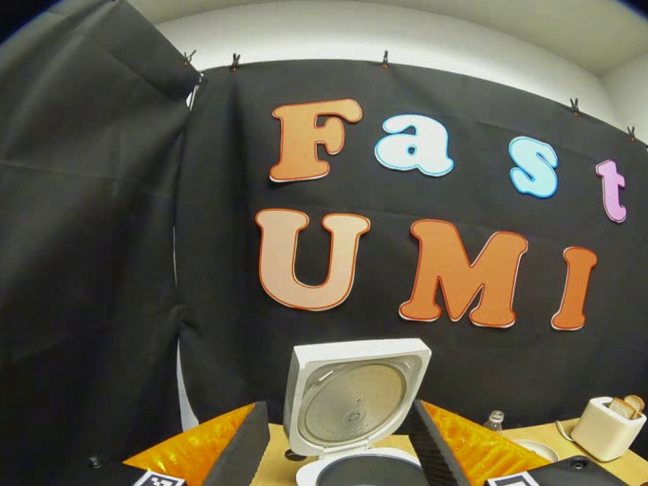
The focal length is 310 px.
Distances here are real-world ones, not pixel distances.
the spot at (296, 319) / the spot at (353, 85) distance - 87.4 centimetres
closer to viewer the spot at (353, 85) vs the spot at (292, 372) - the spot at (292, 372)
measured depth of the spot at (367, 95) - 88.1 centimetres
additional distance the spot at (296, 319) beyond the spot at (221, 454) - 78.0 centimetres
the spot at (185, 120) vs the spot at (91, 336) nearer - the spot at (91, 336)
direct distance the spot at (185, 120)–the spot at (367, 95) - 62.3 centimetres
